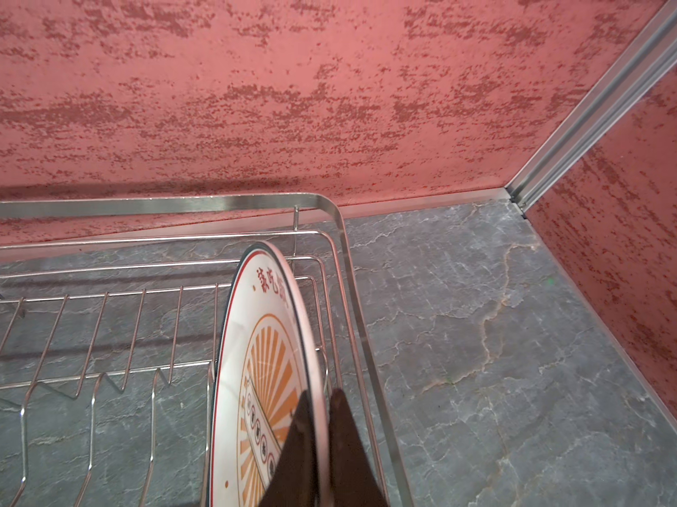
the surface at (350, 184) distance from lens (centimetres) = 35.0
measured depth of the surface at (67, 102) (centimetres) = 18.6
distance the surface at (573, 322) to the surface at (580, 19) (centimetres) = 27.6
the surface at (507, 134) observed depth (centimetres) = 36.4
